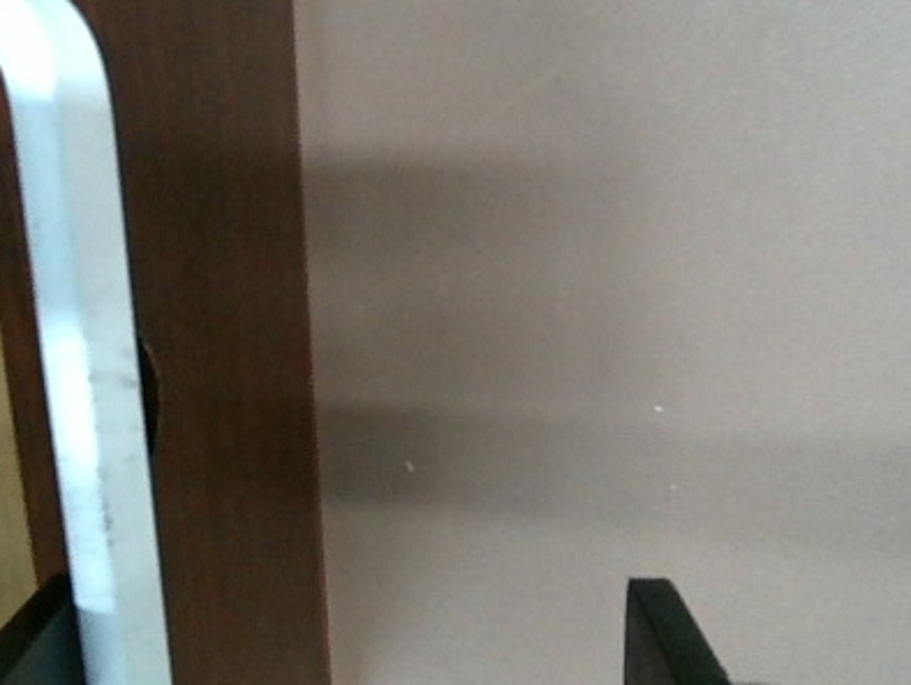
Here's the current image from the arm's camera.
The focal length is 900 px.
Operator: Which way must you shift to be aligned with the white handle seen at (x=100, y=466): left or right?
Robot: It's left for the white handle seen at (x=100, y=466).
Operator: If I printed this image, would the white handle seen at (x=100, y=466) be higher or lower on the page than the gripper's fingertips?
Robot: In the image, the white handle seen at (x=100, y=466) appears higher than the gripper's fingertips.
